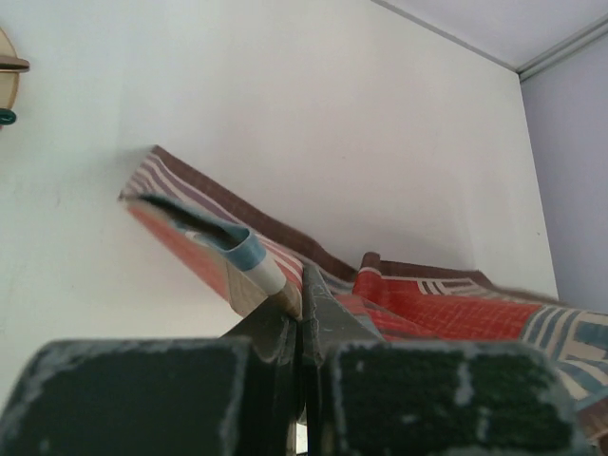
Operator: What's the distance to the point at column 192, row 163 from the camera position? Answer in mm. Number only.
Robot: 428
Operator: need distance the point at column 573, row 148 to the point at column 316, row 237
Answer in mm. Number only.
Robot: 668
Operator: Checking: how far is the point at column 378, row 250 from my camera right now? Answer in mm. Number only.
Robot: 533
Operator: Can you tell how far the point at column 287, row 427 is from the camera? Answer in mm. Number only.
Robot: 72
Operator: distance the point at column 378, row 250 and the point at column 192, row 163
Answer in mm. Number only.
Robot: 279
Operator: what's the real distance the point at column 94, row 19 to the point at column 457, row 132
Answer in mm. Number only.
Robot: 592
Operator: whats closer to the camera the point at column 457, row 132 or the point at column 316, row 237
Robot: point at column 316, row 237
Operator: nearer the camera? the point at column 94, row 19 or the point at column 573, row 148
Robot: point at column 94, row 19
